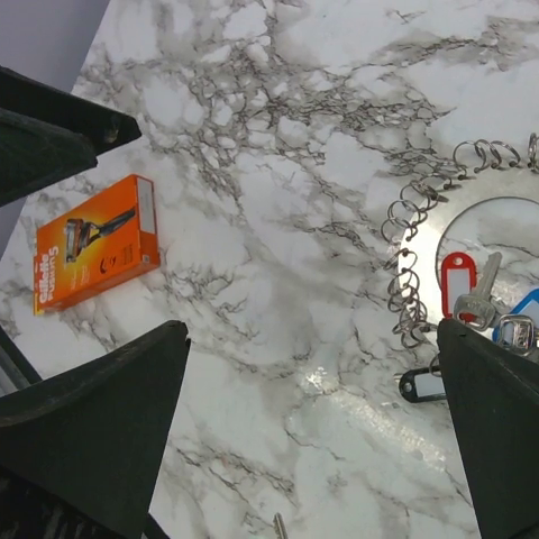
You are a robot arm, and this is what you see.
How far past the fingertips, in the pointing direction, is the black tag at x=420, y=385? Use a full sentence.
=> Projected onto the approach axis, the distance from the fingertips to the black tag at x=420, y=385 comes to 50 millimeters.
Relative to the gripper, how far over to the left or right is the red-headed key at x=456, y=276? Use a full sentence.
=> I need to move sideways to line up with the red-headed key at x=456, y=276, and the move is 94 millimeters right.
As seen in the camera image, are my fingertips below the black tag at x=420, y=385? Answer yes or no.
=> No.
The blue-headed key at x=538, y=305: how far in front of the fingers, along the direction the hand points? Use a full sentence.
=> Depth-wise, along the approach, the blue-headed key at x=538, y=305 lies in front of the fingers by 74 millimeters.
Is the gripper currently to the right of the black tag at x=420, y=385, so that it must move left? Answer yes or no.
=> No.
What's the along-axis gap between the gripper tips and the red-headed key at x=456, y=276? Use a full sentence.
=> The remaining forward travel before the fingers are even with the red-headed key at x=456, y=276 is 107 millimeters.
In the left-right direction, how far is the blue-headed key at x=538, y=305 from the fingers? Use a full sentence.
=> To be in line with the blue-headed key at x=538, y=305, the fingertips should slide 135 millimeters right.
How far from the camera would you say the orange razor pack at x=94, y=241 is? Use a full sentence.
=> The camera is separated from the orange razor pack at x=94, y=241 by 465 millimeters.
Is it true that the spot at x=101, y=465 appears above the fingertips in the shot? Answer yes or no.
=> No.
